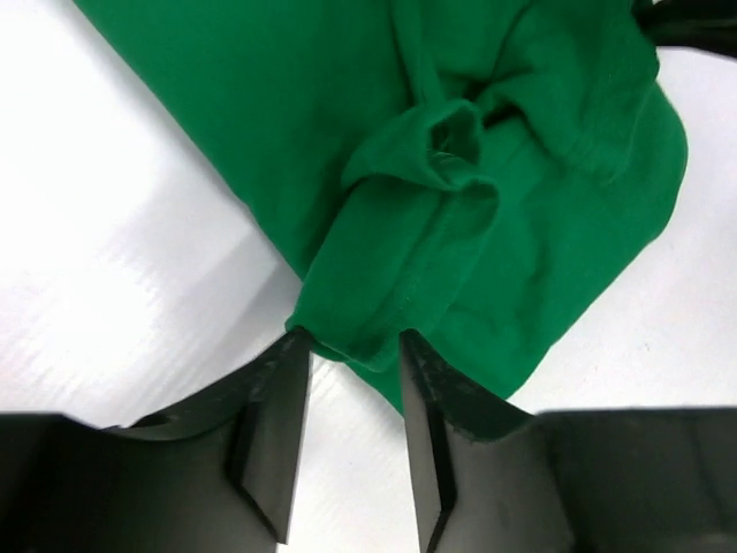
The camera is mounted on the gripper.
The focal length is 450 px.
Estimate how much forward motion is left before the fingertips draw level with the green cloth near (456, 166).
Something like 1.7 inches.

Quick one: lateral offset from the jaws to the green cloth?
Around 1.4 inches to the right.

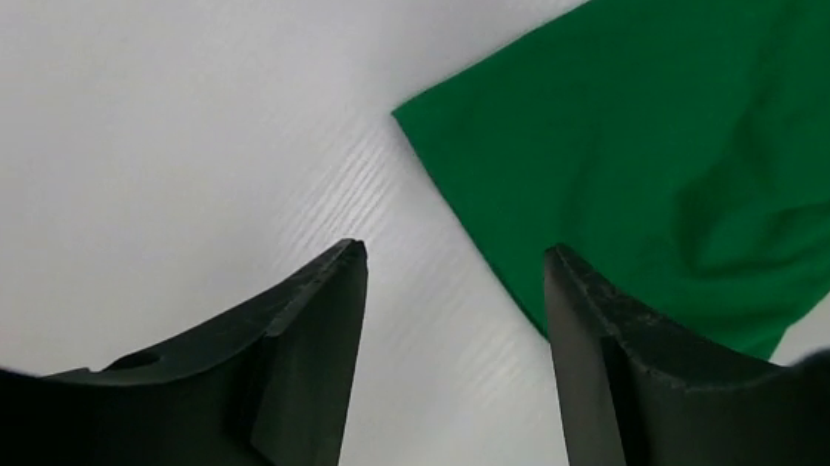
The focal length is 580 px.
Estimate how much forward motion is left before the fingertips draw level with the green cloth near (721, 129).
Something like 3.4 inches.

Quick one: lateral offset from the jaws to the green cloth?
Around 4.2 inches to the right.

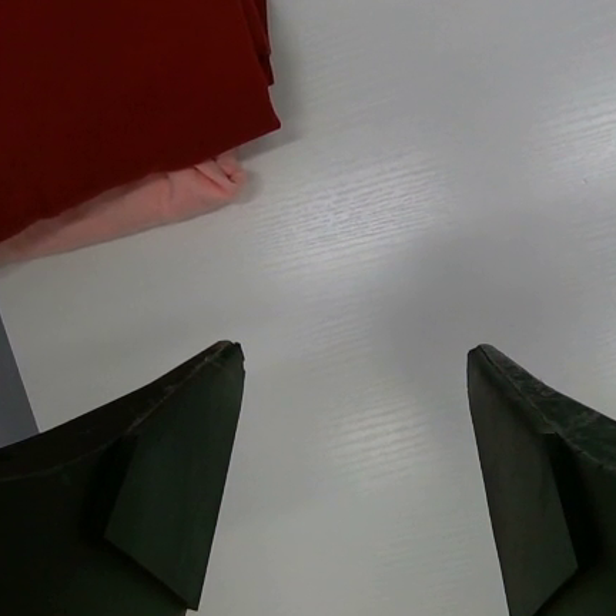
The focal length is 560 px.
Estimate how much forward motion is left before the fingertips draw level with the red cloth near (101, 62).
Something like 6.0 inches.

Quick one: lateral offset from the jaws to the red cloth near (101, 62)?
Around 4.5 inches to the left.

